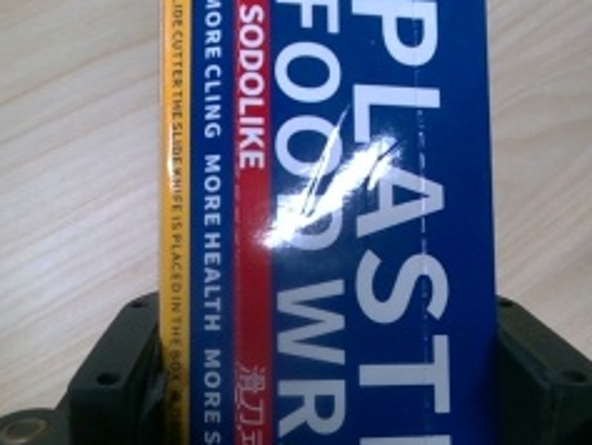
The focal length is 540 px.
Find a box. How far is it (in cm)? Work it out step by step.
Pixel: (328, 291)
Opposite edges: (163, 295), (493, 295)
Apparent size = 493 - 163 = 330 px
Real size ≈ 5.3 cm
Distance = focal length · real size / apparent size = 540 · 5.3 / 330 = 8.7 cm
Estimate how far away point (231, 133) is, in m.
0.087
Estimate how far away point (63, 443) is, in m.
0.064
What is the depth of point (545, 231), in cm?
26.2
